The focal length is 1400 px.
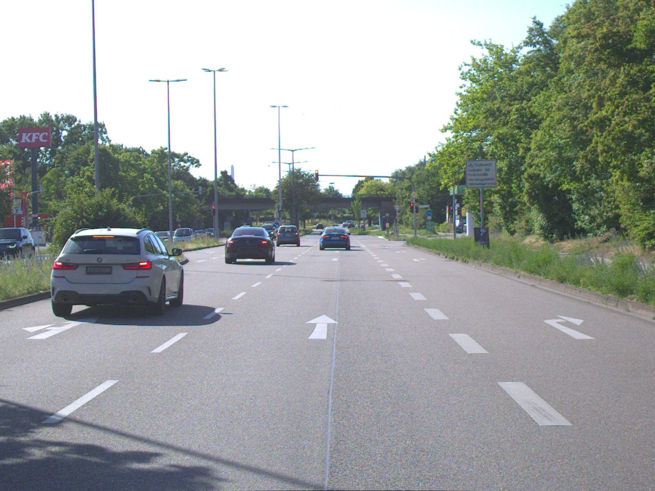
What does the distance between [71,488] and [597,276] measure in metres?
24.0

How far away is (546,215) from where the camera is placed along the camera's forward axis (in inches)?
2628

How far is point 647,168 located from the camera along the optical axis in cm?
4530

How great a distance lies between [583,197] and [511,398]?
171 feet

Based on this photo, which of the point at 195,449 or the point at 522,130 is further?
the point at 522,130

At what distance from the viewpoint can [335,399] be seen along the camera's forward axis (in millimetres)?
12424

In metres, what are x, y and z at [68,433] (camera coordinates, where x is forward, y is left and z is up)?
(10.49, 1.93, -1.39)

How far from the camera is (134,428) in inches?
421

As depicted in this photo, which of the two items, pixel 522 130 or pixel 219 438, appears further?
pixel 522 130

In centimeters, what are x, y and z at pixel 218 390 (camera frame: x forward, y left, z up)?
(1322, 102, -136)

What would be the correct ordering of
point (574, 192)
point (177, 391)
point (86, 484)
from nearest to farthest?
point (86, 484), point (177, 391), point (574, 192)

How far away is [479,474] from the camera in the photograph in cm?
872

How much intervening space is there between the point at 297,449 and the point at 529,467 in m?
1.64

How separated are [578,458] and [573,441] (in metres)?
0.77

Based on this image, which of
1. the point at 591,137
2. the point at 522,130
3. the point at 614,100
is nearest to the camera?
the point at 614,100

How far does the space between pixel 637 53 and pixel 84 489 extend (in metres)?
34.6

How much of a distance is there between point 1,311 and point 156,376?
1044cm

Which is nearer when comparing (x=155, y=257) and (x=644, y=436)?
(x=644, y=436)

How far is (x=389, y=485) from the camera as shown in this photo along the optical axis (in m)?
8.27

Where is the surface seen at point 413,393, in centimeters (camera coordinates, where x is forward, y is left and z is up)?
(1274, -78, -134)

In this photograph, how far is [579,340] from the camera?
61.0 ft

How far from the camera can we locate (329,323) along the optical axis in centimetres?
2169

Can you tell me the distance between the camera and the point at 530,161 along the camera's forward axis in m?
69.6
